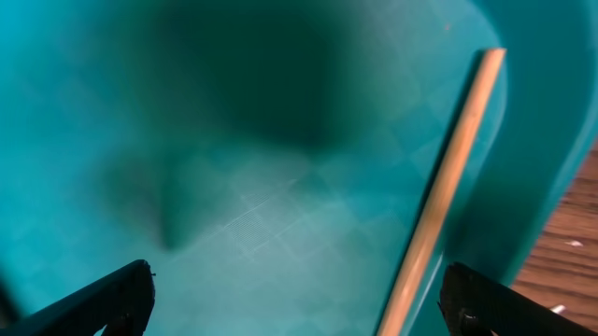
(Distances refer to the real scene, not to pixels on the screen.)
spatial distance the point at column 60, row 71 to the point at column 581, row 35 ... 13.2 cm
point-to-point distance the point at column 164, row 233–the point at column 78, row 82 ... 5.4 cm
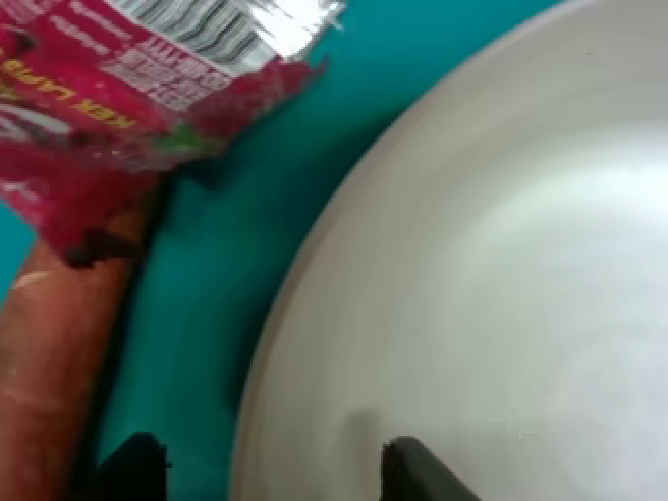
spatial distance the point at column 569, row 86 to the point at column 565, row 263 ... 3.0 cm
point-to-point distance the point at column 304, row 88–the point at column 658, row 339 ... 6.9 cm
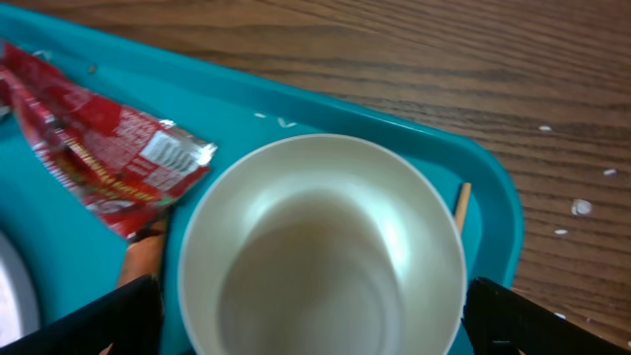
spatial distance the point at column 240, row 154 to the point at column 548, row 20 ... 19.2 cm
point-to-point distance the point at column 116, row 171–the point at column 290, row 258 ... 10.5 cm
